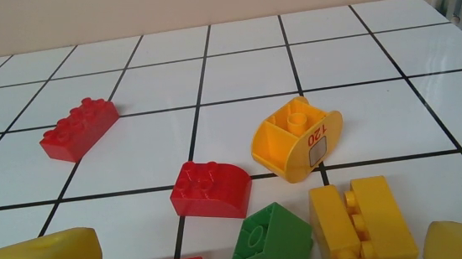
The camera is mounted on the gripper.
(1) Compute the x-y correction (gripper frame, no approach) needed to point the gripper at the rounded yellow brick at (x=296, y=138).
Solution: Right 0.025 metres and down 0.030 metres.
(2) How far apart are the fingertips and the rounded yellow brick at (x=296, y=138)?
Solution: Around 0.119 metres.
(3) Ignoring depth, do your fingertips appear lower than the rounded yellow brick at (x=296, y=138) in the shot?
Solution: Yes.
